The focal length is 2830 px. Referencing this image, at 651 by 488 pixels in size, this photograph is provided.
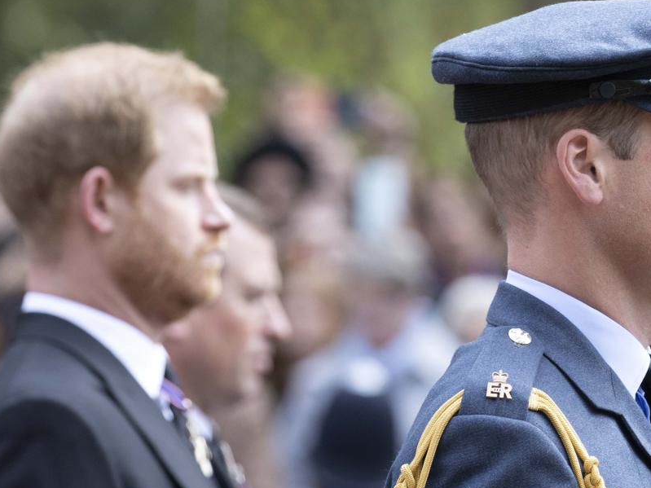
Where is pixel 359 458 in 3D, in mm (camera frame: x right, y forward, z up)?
(131, 10842, -820)

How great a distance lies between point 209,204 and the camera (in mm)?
6506

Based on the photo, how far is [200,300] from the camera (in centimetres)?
641

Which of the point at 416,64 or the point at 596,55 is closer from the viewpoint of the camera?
the point at 596,55

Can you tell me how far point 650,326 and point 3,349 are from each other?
8.81 metres

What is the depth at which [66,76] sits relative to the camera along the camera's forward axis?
6.35 meters

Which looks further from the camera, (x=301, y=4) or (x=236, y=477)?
(x=301, y=4)

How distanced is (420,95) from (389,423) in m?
29.2

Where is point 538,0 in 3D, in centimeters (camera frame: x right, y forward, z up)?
(135, 1789, 154)

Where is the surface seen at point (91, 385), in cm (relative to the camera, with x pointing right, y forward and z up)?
(-49, 595, -30)

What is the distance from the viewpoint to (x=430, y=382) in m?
13.4

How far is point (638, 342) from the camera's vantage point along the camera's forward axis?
15.4 ft

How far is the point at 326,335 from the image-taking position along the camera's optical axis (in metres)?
14.6

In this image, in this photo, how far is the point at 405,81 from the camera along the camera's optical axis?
3800 centimetres

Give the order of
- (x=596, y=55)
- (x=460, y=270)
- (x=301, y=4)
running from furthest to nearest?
(x=301, y=4), (x=460, y=270), (x=596, y=55)

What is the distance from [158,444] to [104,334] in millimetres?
396

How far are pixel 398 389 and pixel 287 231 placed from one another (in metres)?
3.87

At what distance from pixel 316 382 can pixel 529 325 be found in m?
8.41

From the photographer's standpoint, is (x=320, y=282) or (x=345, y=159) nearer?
(x=320, y=282)

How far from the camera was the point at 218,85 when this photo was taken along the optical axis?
6.88 meters

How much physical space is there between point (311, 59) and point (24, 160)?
28578mm

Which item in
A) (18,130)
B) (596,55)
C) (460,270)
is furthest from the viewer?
(460,270)

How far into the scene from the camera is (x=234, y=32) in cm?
3311
